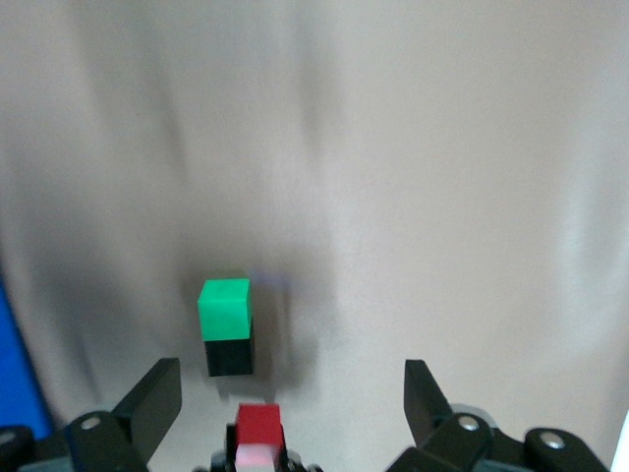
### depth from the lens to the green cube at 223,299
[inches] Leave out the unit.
9.8

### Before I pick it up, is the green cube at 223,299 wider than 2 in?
no

